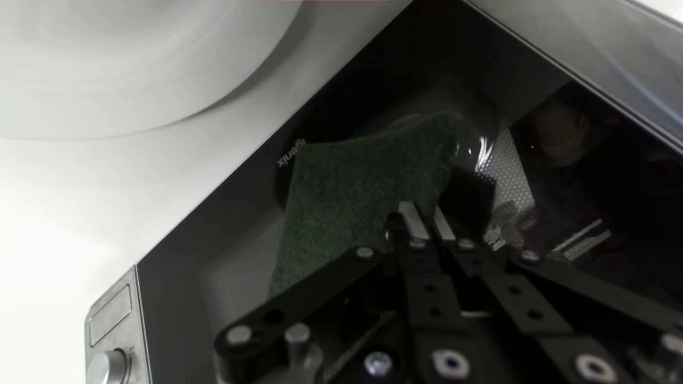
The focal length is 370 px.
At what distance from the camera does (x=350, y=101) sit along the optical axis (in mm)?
241

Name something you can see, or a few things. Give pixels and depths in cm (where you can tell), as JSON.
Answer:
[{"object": "glass", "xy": [213, 223]}, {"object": "cloth", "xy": [358, 186], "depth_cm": 18.4}]

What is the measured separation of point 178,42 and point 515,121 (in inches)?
7.15

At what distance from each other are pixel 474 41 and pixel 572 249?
0.401ft

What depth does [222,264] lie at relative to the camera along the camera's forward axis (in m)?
0.260

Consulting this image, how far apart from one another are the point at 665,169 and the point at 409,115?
118 millimetres

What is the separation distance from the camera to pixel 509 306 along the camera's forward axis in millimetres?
89

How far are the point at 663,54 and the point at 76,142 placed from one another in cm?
30.9

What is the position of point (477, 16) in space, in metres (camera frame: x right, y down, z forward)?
(0.081, -0.100, 0.207)

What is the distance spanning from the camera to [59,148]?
0.226m

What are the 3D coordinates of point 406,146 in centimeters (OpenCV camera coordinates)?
(3.4, -2.1, 17.4)

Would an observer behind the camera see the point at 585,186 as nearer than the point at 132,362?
Yes

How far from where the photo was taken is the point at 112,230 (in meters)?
0.292

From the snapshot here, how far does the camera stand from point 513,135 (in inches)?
7.10

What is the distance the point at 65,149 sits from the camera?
22.9 cm

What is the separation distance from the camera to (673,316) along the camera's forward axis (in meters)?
0.092

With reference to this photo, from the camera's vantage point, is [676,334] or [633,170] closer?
[676,334]

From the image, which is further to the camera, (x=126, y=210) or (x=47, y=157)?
(x=126, y=210)
